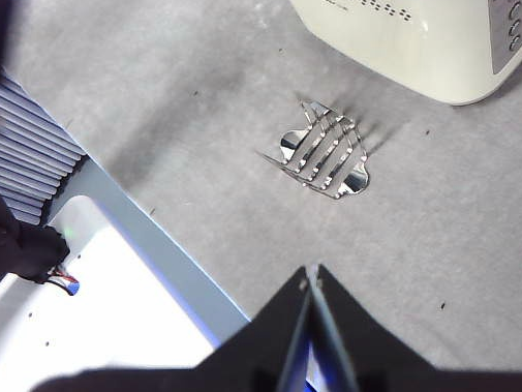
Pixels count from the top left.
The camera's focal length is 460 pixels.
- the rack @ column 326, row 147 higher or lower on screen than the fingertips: higher
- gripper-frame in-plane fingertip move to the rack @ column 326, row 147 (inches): right: 0.6, down: 2.6
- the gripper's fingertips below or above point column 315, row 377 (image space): above
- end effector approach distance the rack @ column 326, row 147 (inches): 14.4
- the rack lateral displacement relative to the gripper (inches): right: 0.6
